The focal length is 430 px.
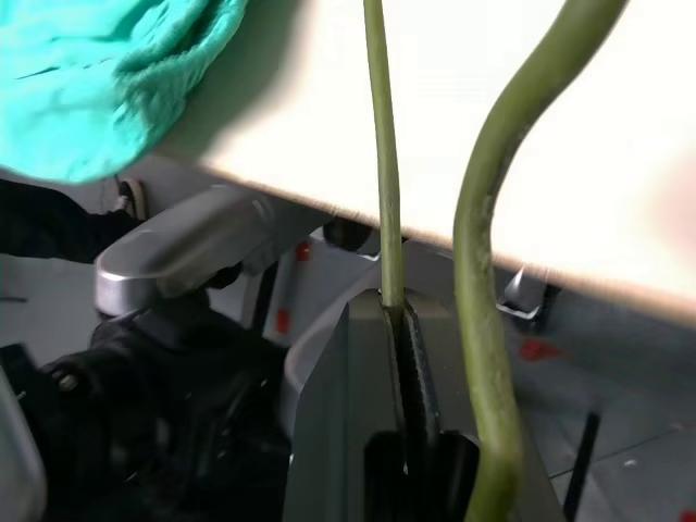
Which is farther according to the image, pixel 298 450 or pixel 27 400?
pixel 27 400

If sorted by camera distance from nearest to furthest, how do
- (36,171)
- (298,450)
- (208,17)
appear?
(298,450) < (208,17) < (36,171)

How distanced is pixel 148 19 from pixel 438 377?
0.521 feet

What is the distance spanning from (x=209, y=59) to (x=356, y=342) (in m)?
0.13

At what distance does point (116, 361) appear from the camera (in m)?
0.25

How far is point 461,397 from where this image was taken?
62mm

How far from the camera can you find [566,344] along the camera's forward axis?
31.74 inches

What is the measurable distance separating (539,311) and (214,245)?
66.1 centimetres

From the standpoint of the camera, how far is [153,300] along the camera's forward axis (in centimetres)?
34.4

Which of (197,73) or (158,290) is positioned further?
(158,290)

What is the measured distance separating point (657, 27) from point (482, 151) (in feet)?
0.22

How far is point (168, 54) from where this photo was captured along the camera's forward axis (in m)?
0.14

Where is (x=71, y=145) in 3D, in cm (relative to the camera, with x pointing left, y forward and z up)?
(11.5, 17.6, 5.0)

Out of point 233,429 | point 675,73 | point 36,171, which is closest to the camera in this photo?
point 675,73

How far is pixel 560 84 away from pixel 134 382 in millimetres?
263

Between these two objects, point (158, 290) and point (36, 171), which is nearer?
point (36, 171)

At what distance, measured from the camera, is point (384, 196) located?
0.09 meters

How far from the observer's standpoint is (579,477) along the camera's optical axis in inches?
28.93

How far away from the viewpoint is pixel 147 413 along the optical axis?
0.796ft

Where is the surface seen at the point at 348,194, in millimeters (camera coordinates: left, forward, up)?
(-1, 138, 22)

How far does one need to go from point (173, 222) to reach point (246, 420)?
0.21 m

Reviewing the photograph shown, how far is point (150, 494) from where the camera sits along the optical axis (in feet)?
0.81

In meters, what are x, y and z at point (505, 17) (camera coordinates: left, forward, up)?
(-0.039, 0.103, 0.060)
